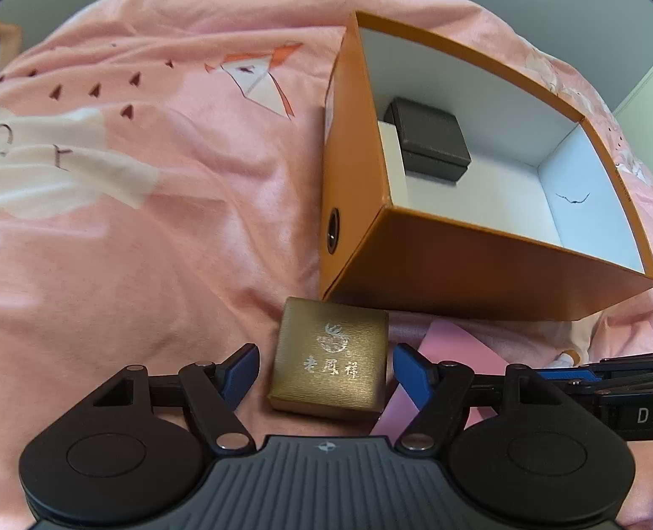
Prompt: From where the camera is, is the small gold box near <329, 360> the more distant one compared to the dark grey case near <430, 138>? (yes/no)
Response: No

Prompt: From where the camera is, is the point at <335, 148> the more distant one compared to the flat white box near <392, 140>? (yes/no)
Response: No

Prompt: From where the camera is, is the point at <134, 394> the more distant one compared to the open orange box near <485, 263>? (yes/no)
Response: No

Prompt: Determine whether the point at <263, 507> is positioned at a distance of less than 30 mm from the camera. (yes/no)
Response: No

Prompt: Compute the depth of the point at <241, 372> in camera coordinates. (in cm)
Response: It's about 10.8 cm away.

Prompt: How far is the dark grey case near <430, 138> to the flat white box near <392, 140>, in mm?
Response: Approximately 39 mm.

